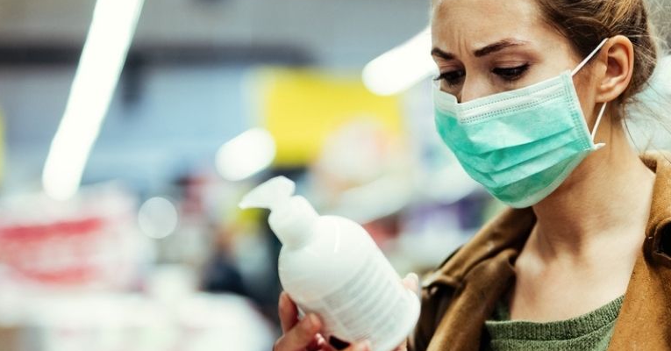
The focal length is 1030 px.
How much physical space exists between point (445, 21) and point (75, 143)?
1688cm

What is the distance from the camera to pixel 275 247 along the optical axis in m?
9.77

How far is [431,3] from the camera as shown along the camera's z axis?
1816 millimetres

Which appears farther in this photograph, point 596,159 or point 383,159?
point 383,159

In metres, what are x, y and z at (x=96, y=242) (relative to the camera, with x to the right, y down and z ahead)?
(-1.70, 0.48, 7.41)

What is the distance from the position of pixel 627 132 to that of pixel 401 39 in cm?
1812

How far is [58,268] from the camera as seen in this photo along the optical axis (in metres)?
7.21

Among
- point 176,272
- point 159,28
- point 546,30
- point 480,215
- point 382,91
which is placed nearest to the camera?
point 546,30

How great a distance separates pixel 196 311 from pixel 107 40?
6539 mm

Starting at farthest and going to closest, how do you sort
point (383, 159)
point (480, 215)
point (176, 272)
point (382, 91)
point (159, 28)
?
point (159, 28) > point (382, 91) > point (383, 159) > point (480, 215) > point (176, 272)

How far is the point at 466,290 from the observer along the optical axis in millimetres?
1891

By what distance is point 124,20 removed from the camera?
1039cm

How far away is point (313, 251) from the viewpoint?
4.88 ft

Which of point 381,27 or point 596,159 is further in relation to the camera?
point 381,27

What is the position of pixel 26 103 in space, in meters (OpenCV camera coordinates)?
(-6.23, -1.46, 20.87)

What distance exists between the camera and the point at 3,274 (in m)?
7.17

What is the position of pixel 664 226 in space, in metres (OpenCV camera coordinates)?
(0.51, 0.08, 1.58)

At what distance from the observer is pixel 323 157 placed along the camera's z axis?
10614 mm

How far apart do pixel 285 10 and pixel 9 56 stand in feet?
16.6

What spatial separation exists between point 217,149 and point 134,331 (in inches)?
670

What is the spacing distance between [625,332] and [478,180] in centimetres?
42

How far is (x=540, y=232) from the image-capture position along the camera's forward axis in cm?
189
